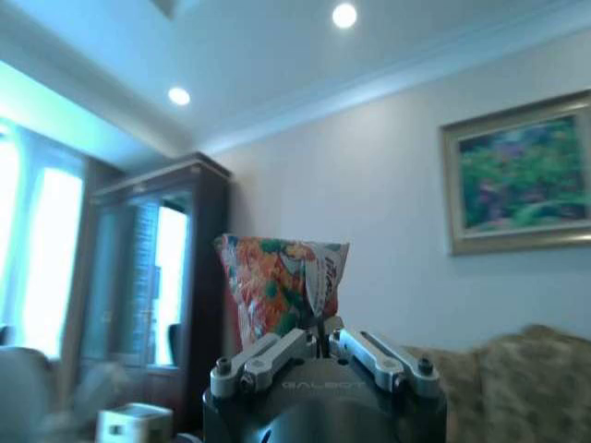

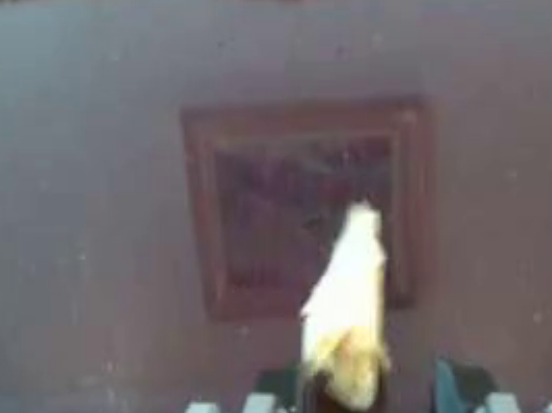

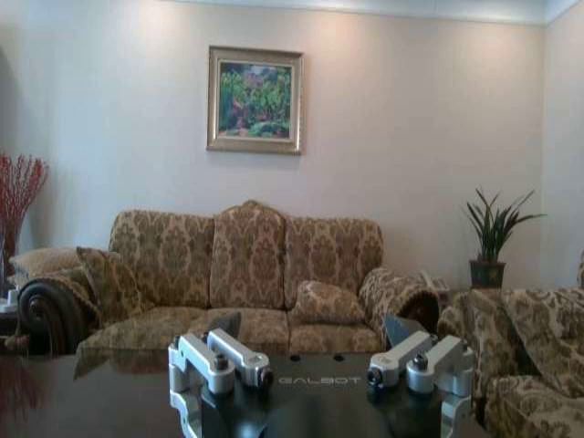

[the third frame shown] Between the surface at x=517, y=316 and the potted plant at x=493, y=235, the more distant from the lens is the potted plant at x=493, y=235.
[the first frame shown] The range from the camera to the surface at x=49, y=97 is 2.31 metres.
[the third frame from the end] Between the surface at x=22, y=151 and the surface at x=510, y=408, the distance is 4.22 metres.
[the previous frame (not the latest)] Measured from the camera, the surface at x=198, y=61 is 0.41 metres away.
